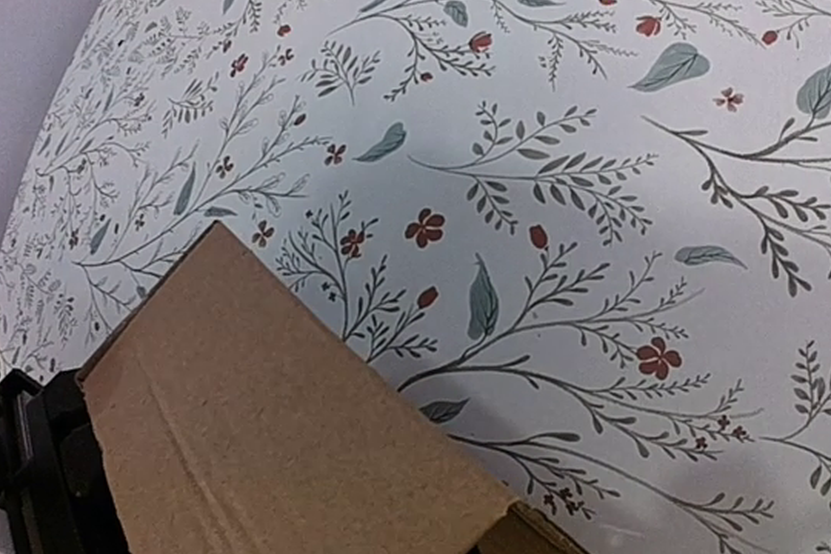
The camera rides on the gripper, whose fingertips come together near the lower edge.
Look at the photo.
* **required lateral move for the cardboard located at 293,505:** left
